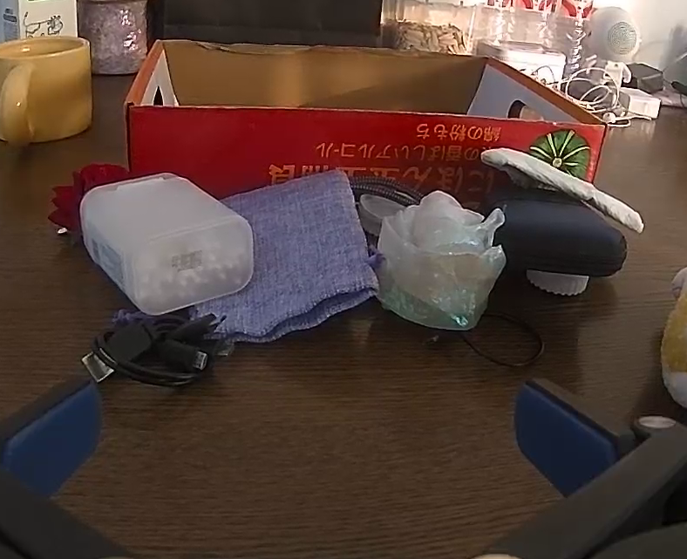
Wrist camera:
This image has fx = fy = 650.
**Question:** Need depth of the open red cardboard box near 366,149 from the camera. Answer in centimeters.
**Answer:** 40.9 centimeters or so.

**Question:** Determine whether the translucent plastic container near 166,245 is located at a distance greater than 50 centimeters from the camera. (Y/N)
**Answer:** N.

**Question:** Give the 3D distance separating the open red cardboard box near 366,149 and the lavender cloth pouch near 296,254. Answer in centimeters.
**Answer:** Approximately 10.8 centimeters.

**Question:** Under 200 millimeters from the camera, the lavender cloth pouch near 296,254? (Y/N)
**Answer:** N.

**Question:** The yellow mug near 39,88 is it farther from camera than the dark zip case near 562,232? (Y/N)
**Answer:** Y.

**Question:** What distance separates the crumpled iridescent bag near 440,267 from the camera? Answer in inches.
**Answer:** That's 11.3 inches.

